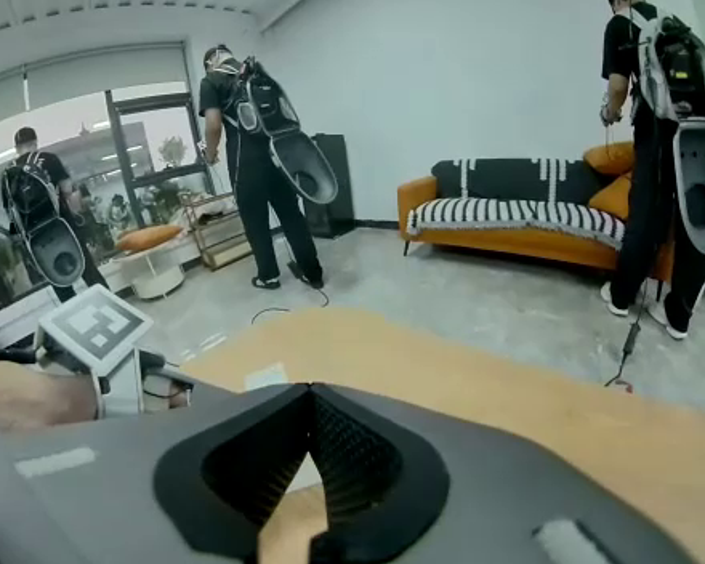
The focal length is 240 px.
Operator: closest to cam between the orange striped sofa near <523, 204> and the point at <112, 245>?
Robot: orange striped sofa near <523, 204>
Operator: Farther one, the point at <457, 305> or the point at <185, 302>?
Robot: point at <185, 302>
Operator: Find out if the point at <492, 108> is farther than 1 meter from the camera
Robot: yes
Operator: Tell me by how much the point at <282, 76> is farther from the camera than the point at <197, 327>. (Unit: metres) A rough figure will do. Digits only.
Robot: 0.9
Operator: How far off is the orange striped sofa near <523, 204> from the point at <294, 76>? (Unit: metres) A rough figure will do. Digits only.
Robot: 2.5
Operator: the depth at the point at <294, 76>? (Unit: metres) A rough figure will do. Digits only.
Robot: 2.1
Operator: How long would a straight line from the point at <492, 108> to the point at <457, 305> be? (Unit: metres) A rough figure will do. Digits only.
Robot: 1.4
